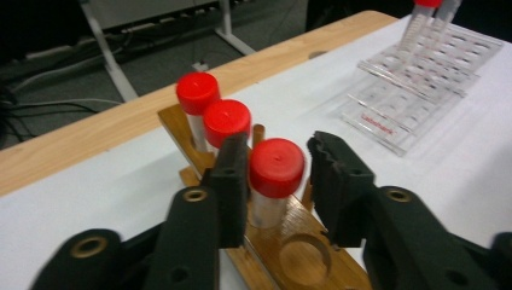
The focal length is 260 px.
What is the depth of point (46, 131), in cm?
119.7
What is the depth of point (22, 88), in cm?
142.3
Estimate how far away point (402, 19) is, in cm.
50.4
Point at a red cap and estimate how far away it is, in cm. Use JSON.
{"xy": [275, 164], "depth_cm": 8.3}
